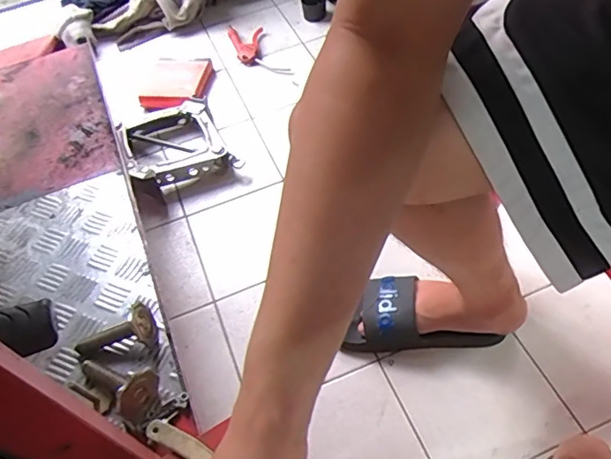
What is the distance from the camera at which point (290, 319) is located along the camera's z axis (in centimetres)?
28.9

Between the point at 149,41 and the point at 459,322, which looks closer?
the point at 459,322

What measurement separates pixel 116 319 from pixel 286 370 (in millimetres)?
408

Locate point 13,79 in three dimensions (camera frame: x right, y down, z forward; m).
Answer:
(-0.523, -0.268, 0.926)

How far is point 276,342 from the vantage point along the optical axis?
287 mm

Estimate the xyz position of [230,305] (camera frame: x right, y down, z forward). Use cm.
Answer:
(-12.2, 12.3, 83.2)

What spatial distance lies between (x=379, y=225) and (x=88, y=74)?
802 millimetres

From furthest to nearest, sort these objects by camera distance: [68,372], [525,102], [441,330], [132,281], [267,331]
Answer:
[441,330] → [132,281] → [68,372] → [525,102] → [267,331]

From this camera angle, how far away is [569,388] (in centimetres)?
70.1

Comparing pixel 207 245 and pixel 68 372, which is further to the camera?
pixel 207 245

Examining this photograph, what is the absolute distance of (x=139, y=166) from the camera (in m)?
0.96

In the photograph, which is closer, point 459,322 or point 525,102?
point 525,102

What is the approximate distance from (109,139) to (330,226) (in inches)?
25.05

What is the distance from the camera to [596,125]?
1.179 feet

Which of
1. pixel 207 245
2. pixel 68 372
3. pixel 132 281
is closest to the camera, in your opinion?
pixel 68 372

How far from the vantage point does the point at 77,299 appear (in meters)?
0.65

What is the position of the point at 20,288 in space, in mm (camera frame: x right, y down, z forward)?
(-366, 75, 664)

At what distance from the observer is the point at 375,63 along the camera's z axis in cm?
29.6

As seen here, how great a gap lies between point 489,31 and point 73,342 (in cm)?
54.3

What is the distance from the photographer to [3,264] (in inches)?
27.10

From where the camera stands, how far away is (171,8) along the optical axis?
1.25 meters

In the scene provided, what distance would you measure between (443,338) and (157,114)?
0.72 metres

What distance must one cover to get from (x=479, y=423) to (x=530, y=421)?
0.212 ft
